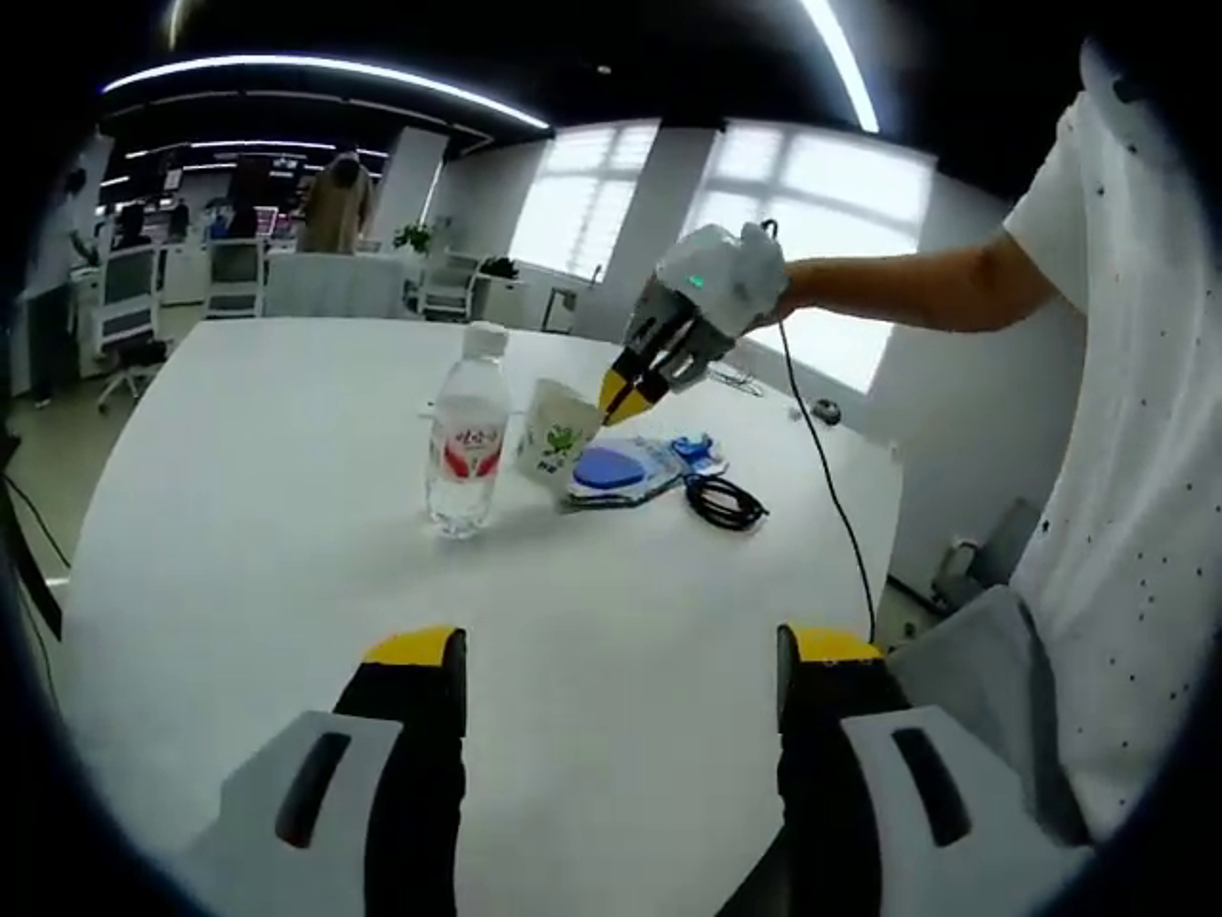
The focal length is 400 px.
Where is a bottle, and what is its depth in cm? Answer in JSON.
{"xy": [472, 400], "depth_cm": 27.2}
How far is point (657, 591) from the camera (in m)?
0.344
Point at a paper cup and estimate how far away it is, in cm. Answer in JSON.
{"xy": [562, 421], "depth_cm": 32.9}
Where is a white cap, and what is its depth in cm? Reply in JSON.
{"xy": [485, 339], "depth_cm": 26.3}
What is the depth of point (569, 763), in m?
0.177
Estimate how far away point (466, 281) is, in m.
3.015
